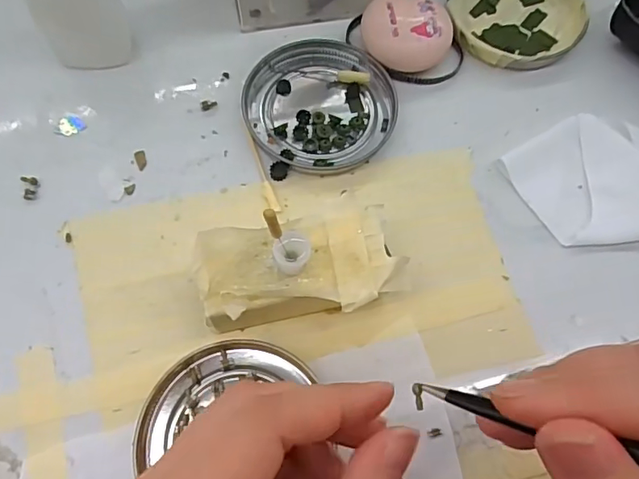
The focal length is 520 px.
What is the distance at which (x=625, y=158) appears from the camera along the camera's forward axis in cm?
27.1

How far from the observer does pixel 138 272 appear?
0.808 feet

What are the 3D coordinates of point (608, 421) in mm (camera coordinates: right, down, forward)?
(67, 42, 121)

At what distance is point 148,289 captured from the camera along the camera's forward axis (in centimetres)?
24.4

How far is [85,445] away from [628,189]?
282 mm

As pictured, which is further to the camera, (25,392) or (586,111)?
(586,111)

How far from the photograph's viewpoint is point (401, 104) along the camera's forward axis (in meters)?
0.28

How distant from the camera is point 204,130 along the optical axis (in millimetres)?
275

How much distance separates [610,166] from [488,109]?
6.9 centimetres

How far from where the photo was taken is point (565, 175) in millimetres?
270

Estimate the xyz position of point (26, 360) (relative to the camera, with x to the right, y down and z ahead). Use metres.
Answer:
(-0.129, 0.053, 0.230)

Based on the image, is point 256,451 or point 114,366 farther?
point 114,366

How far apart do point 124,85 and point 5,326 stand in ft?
0.45

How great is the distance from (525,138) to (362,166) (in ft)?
0.29

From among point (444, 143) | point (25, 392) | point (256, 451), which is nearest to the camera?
point (256, 451)

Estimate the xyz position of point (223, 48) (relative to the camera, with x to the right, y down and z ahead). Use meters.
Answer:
(-0.054, -0.107, 0.293)

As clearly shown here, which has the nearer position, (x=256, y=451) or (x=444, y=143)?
(x=256, y=451)

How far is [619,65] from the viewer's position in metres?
0.29

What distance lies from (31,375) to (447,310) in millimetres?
187

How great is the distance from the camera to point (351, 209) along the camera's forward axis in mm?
226

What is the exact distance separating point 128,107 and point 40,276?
0.325 feet

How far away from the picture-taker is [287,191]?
262 millimetres

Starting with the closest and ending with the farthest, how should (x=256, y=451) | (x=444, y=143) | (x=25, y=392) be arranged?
(x=256, y=451), (x=25, y=392), (x=444, y=143)
